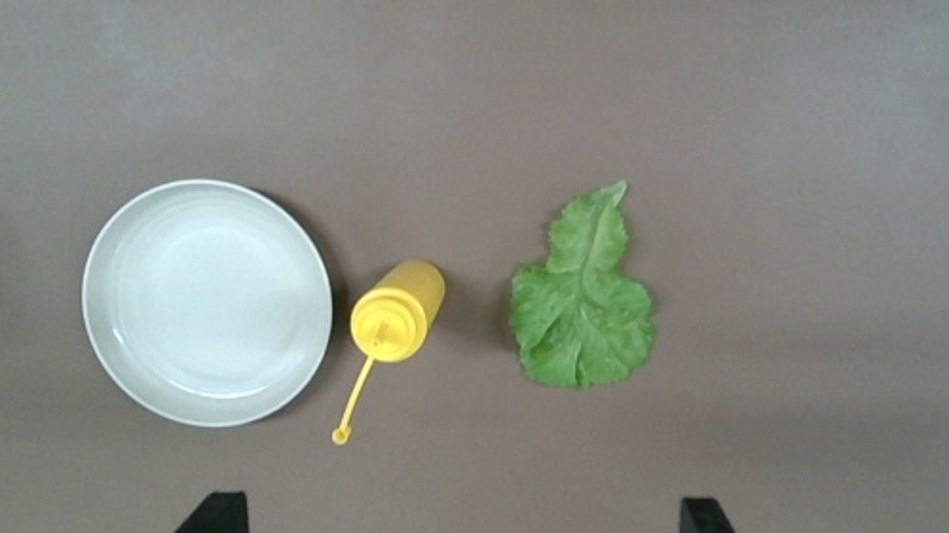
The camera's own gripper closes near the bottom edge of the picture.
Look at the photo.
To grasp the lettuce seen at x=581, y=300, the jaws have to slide right.
